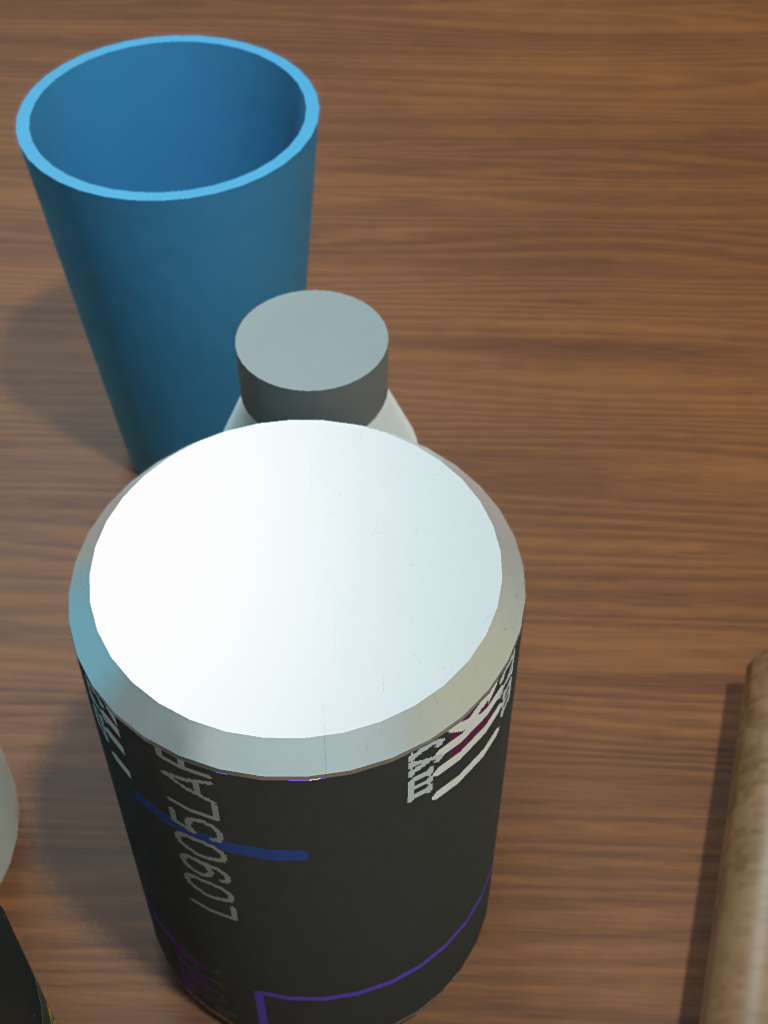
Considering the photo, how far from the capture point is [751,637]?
1.135 feet

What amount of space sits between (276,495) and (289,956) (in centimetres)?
8.3

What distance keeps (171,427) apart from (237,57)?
94 mm

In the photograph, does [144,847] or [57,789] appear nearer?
[144,847]

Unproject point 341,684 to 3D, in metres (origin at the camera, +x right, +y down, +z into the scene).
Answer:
(-0.006, 0.026, 0.203)

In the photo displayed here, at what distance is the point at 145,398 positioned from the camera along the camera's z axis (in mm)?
348

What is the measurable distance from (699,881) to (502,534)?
120mm

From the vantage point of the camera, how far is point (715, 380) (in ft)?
1.346

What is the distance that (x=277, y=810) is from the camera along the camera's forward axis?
0.205 meters

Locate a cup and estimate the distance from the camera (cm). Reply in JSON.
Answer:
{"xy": [175, 247], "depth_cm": 30.4}

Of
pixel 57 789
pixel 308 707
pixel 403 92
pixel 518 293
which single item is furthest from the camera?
pixel 403 92

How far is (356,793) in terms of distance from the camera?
0.203 m

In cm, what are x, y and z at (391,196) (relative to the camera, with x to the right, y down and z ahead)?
(0.3, -10.9, 47.3)

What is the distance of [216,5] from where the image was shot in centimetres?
56.3

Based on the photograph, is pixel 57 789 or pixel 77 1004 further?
pixel 57 789

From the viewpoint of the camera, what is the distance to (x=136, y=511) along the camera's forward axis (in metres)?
0.227

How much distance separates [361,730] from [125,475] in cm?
20.3

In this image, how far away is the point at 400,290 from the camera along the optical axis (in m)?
0.439
